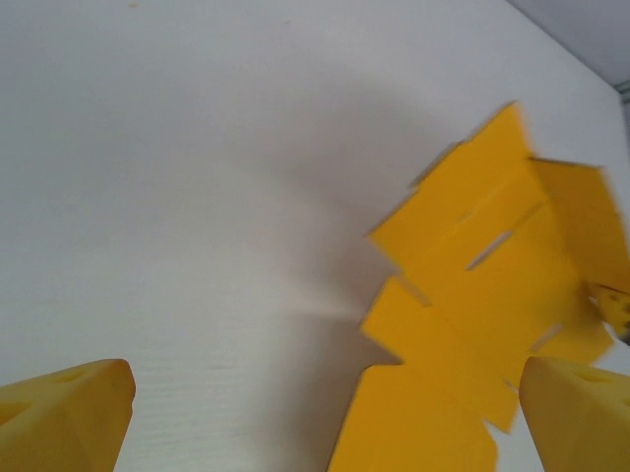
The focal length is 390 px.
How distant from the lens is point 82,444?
76mm

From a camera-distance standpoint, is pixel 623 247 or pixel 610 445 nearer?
pixel 610 445

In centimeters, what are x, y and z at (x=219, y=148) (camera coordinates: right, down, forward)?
(-5.8, -5.4, 24.0)

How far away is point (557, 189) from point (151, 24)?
0.809 feet

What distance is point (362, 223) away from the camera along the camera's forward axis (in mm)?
297

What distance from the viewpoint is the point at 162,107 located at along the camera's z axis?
225mm

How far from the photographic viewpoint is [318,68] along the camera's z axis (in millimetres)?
299

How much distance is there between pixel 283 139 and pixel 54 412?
0.225 metres

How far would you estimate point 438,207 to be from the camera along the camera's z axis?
18.4 centimetres

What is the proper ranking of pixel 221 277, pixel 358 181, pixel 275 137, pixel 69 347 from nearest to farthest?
pixel 69 347, pixel 221 277, pixel 275 137, pixel 358 181

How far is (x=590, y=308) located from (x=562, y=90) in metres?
0.430

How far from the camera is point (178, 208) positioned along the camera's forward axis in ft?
0.722

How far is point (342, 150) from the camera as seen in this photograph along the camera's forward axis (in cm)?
29.8

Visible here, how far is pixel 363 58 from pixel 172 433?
1.014 feet

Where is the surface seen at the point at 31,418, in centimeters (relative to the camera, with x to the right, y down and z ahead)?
(-4.8, 3.1, 6.5)

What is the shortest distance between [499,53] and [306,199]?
1.170 ft

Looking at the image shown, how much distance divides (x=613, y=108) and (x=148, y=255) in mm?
784

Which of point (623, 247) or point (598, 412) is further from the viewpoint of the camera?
point (623, 247)

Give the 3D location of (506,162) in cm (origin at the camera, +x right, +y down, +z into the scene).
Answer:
(9.5, -3.6, 18.8)

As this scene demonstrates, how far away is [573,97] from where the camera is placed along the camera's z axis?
1.843 feet

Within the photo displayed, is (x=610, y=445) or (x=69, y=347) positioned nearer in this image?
(x=610, y=445)

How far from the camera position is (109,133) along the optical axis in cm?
20.6

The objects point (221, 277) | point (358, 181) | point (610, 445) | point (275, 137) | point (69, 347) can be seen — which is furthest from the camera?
point (358, 181)
